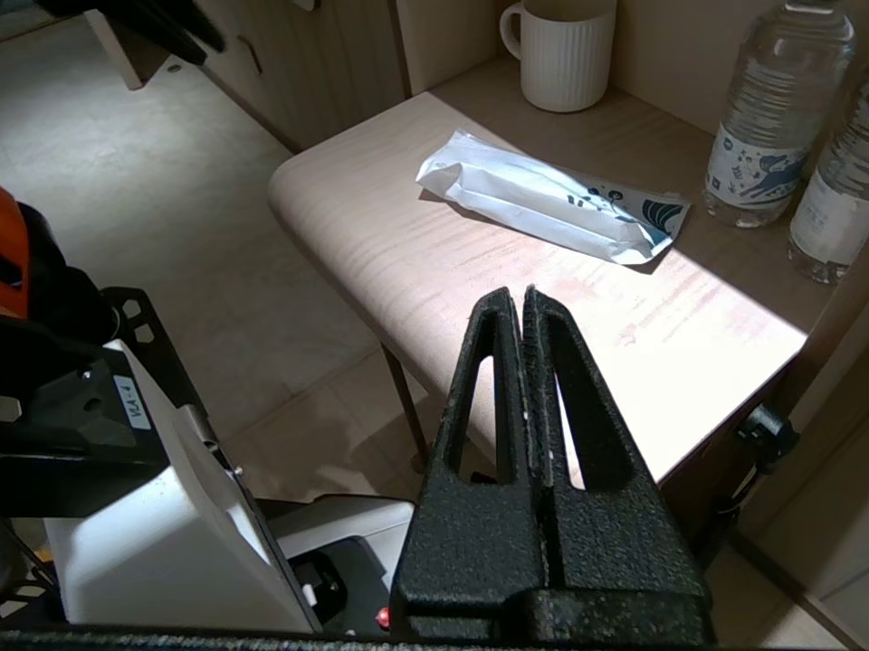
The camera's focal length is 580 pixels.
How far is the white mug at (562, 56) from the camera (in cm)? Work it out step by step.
Real size ≈ 9.9 cm
Edge pixels: (515, 56), (610, 56)
Apparent size = 610 − 515 = 95 px
Depth = focal length × real size / apparent size = 580 × 9.9 / 95 = 60.4 cm
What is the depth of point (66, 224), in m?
2.120
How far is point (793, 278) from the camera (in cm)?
44.7
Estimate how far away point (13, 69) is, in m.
3.106
